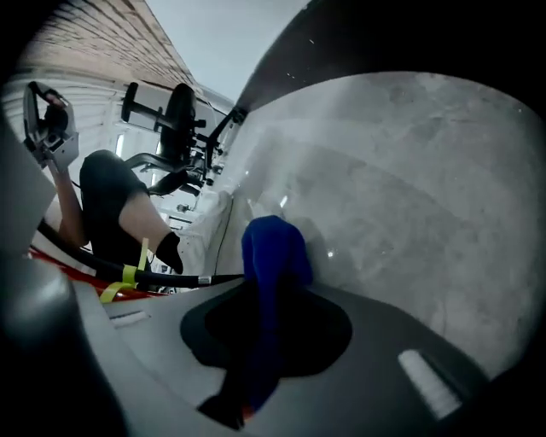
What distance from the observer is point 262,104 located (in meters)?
0.386

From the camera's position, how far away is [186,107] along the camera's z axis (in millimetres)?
579

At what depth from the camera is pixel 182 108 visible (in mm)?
554

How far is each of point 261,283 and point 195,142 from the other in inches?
41.30

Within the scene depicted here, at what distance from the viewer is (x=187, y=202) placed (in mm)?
3555

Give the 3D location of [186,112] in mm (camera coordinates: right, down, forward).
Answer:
(-527, -643, 591)

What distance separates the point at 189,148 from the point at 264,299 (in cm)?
104.3

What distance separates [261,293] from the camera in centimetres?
9.0

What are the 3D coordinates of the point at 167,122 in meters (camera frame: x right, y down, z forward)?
(-0.569, -0.511, 0.504)

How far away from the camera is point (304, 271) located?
103mm

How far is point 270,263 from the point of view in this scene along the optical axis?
9.5 cm

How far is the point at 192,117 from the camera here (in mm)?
671

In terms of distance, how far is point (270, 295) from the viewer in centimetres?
8.9

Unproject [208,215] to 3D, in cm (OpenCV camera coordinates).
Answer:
(-16.8, 0.1, 32.8)
